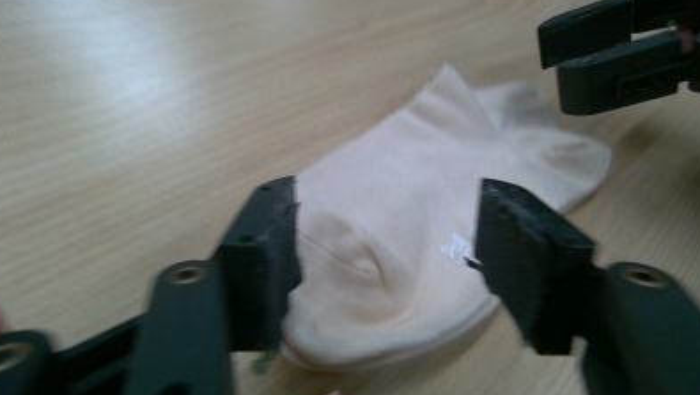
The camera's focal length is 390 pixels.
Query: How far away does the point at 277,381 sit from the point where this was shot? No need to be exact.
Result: ~4 inches
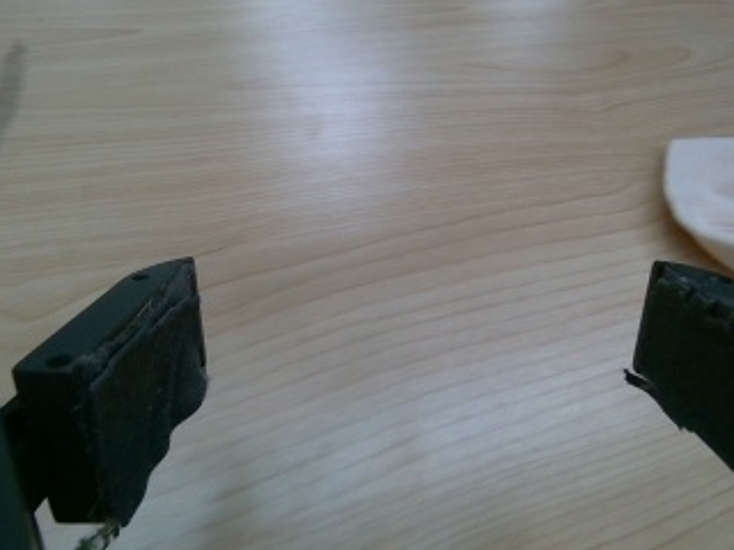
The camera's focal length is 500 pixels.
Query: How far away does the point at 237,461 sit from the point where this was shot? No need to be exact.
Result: ~5 inches
